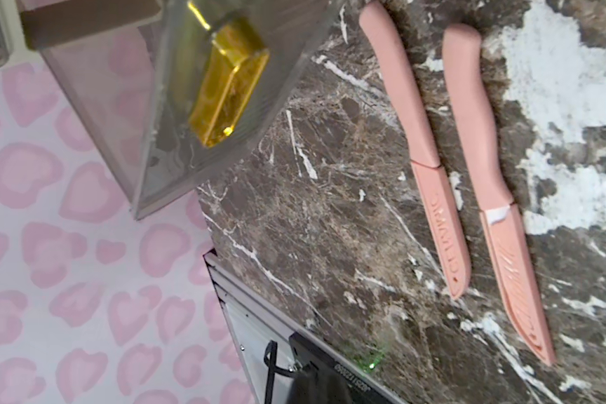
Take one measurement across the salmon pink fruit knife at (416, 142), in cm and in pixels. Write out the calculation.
Real span ≈ 16.1 cm
Opposite edges: (370, 1), (465, 287)
Apparent span = √((465 - 370)² + (287 - 1)²) = 301 px
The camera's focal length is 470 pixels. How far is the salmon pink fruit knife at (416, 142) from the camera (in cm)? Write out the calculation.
Depth = focal length · real span / apparent span = 470 · 16.1 / 301 = 25.1 cm
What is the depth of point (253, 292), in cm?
58.3
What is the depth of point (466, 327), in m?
0.295
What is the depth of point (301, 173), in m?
0.382
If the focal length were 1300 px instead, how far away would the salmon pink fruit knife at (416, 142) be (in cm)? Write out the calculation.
Depth = focal length · real span / apparent span = 1300 · 16.1 / 301 = 69.5 cm
